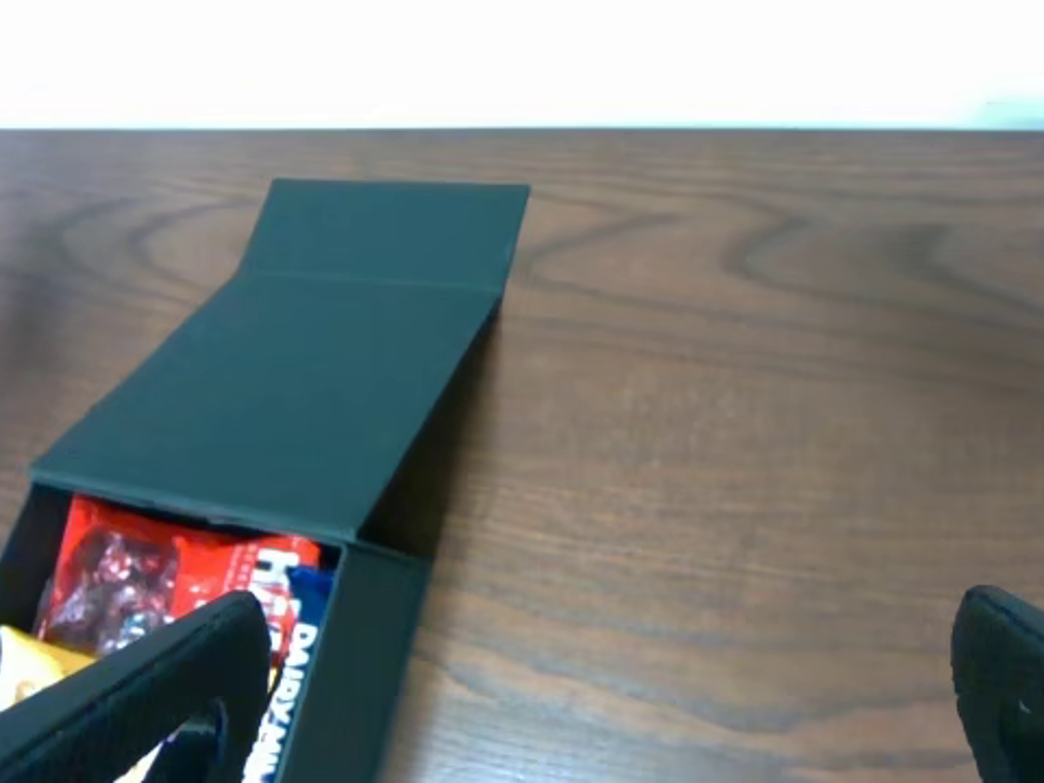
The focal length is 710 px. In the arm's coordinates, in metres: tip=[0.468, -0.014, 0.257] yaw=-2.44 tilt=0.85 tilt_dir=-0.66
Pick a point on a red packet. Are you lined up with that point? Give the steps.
Red packet: pixel (118, 577)
Where the gripper would land, going straight down: (726, 672)
Offset right in the picture: about -0.302 m
Offset up in the picture: about 0.041 m
Picture right, in the arm's axes = (cos(yaw), sin(yaw)) = (cos(-2.44), sin(-2.44)) = (-0.764, -0.645)
Picture up, in the arm's axes = (-sin(yaw), cos(yaw)) = (0.645, -0.764)
Move = offset right * picture right + offset up * picture up = -0.302 * (-0.764, -0.645) + 0.041 * (0.645, -0.764) = (0.257, 0.163) m
Target = tip + move = (0.468, -0.014) + (0.257, 0.163) = (0.725, 0.149) m
Distance to move = sqrt(0.257^2 + 0.163^2) = 0.304 m
Lined up (within 0.02 m)? 0.304 >= 0.02, so no
